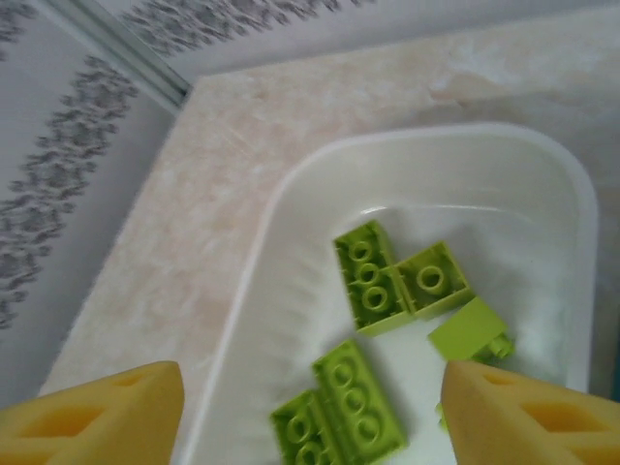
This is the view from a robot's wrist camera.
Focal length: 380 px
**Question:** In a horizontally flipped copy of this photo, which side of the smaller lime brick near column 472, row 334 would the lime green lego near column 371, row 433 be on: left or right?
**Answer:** Right

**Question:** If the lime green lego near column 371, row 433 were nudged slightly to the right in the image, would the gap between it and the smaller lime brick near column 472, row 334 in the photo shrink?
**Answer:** Yes

